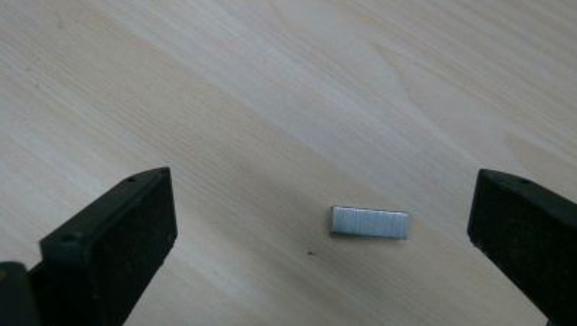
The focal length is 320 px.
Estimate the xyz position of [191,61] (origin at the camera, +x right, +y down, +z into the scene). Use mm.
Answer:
(-51, -54, 168)

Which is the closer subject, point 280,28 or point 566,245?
point 566,245

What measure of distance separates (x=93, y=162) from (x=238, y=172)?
0.235ft

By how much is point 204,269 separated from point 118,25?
137 mm

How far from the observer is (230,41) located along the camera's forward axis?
0.17 meters

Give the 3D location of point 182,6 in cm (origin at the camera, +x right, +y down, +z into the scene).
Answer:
(-5.8, -8.7, 17.4)

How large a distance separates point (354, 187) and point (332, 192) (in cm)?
1.1

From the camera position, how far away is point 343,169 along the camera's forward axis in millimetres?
159

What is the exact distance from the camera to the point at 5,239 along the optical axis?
5.96 inches

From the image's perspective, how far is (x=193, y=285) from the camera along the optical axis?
148 mm

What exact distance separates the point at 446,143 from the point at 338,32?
0.08 metres

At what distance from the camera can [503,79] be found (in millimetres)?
169

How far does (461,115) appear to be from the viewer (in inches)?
6.50

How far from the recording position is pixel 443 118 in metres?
0.17

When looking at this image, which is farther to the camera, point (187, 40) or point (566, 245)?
point (187, 40)

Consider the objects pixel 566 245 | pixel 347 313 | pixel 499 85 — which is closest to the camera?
pixel 566 245

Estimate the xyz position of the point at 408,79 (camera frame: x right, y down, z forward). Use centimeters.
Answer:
(6.4, -4.5, 16.8)

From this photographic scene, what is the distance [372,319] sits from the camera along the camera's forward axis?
14.6 centimetres

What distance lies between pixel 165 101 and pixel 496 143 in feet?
0.57

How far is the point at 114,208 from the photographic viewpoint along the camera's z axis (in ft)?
0.22

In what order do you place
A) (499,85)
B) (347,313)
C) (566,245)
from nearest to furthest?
(566,245), (347,313), (499,85)

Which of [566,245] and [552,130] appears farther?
[552,130]

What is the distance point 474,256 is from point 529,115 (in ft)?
0.27
